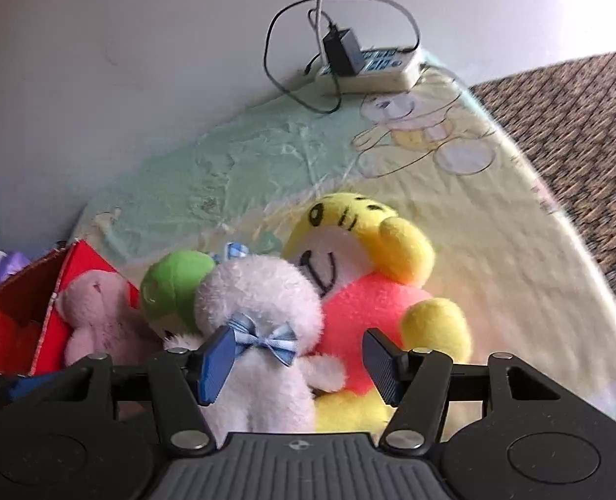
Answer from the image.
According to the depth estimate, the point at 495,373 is 8 centimetres from the camera.
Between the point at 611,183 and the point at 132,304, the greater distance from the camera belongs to the point at 611,183.
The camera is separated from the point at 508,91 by 59 centimetres.
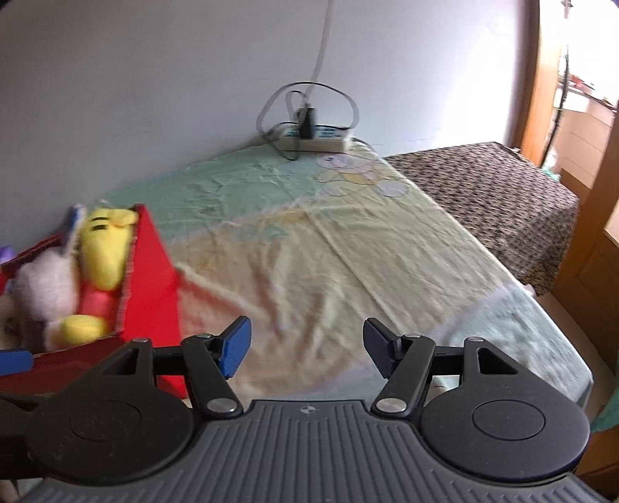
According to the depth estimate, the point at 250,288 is 36 centimetres from the camera.
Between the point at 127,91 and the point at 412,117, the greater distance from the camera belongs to the point at 412,117.
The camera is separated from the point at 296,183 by 54 centimetres.
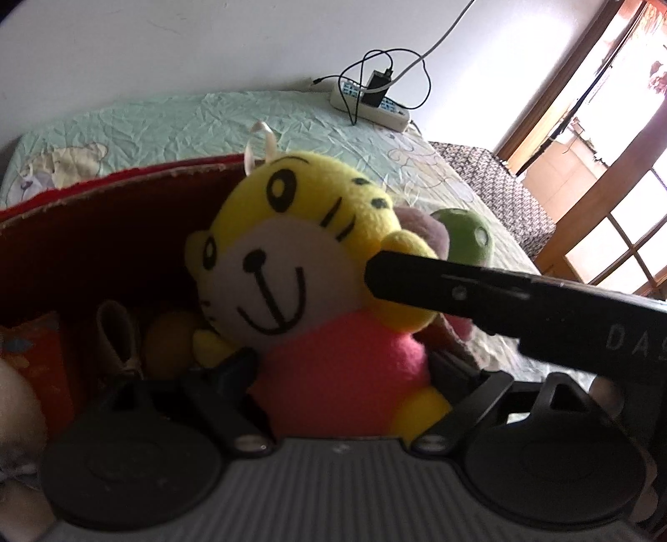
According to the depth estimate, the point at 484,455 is 5 centimetres from the camera.
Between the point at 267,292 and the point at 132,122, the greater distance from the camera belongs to the point at 132,122.
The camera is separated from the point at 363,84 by 58 centimetres.
